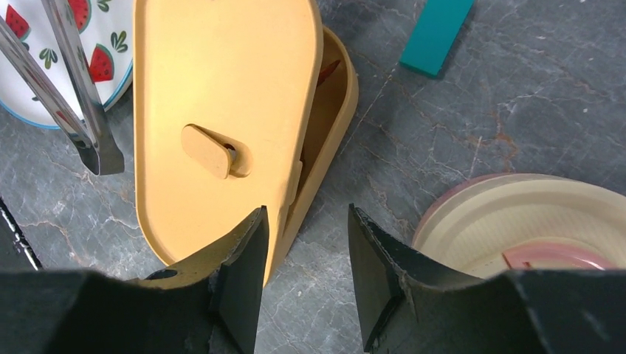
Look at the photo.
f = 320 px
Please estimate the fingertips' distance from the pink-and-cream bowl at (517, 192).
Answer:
96 millimeters
